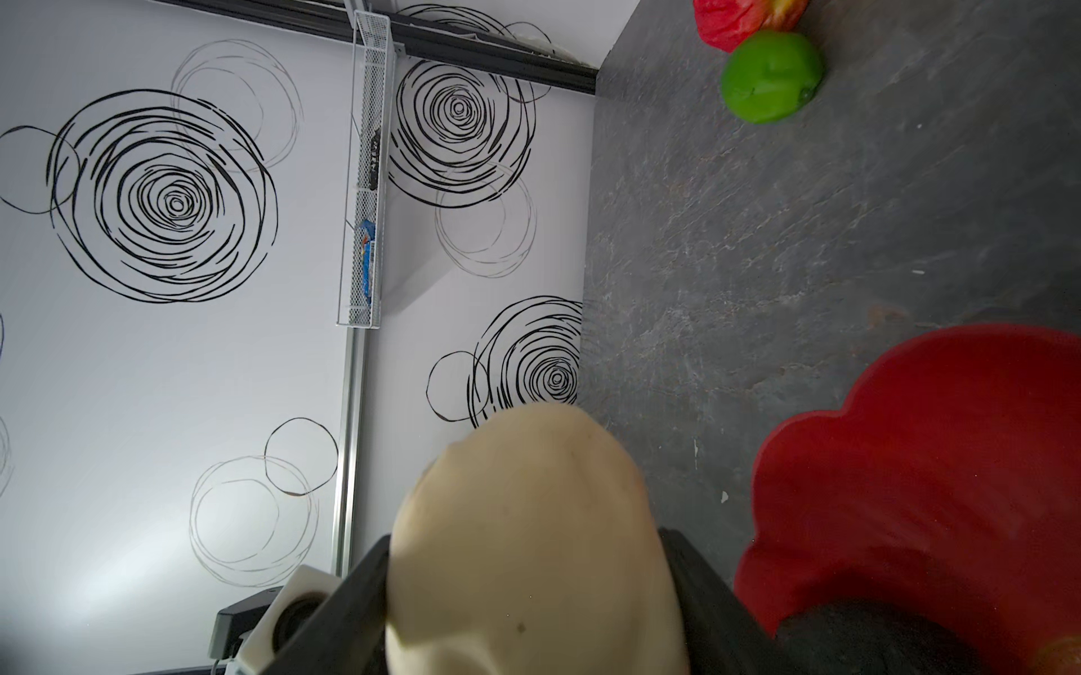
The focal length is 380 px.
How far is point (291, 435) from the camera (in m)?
0.64
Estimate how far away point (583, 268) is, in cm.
74.5
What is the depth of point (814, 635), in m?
0.17
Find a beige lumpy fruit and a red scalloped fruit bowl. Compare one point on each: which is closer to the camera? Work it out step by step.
Beige lumpy fruit: at (486, 620), depth ≈ 6.7 cm
Red scalloped fruit bowl: at (918, 490), depth ≈ 17.4 cm
Comparison: 6.7 < 17.4
Closer to the camera: beige lumpy fruit
